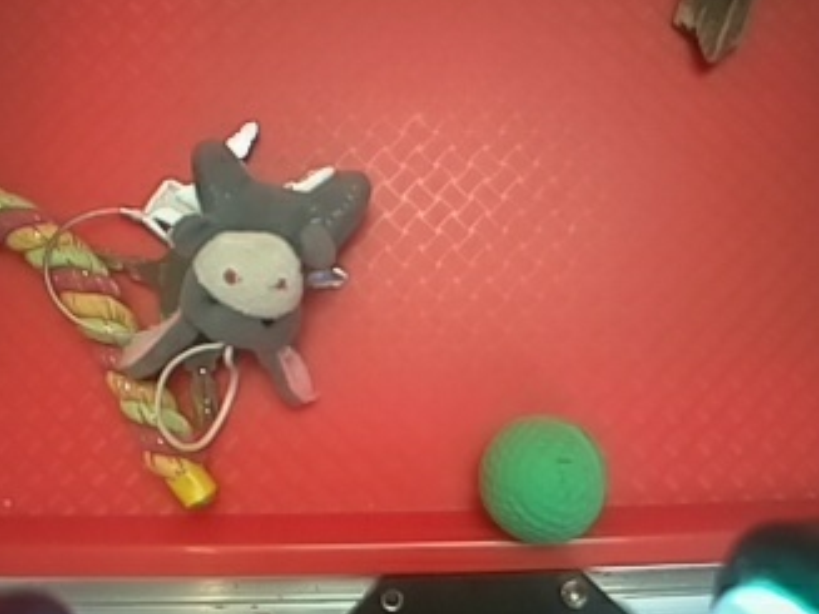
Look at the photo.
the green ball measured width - 1.6 inches
